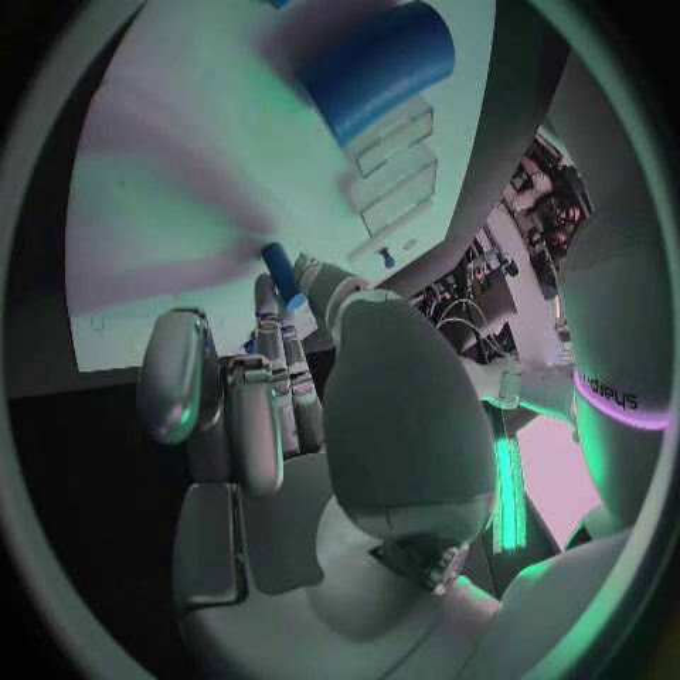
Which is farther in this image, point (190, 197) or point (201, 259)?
point (201, 259)

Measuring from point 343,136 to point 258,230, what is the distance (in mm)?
79

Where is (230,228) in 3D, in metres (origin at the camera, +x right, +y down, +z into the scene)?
(-0.065, -0.055, 0.101)

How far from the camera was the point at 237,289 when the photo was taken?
15.6 centimetres

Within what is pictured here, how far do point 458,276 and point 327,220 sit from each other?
30.56 inches

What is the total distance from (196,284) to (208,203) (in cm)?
6.1

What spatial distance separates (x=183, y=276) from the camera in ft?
0.35

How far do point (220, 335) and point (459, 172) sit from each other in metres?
0.31

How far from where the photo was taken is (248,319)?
214 millimetres

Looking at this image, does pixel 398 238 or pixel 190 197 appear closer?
pixel 190 197

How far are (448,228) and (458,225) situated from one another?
34mm

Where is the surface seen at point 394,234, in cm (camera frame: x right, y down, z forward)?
(6.6, -9.3, 19.3)

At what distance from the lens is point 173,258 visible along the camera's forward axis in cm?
9.0

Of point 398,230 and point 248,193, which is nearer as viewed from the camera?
point 248,193

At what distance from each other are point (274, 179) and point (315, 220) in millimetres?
49

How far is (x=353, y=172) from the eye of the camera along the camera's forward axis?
0.11m

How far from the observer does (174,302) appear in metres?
0.12

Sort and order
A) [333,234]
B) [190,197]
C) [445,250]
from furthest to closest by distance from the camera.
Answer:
[445,250], [333,234], [190,197]

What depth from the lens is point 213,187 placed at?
0.07m

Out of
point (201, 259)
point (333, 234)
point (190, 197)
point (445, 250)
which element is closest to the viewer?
point (190, 197)

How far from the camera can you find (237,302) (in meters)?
0.17

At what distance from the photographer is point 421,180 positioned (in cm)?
11.6

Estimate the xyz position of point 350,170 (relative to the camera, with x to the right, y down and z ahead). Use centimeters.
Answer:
(1.0, -9.0, 10.8)
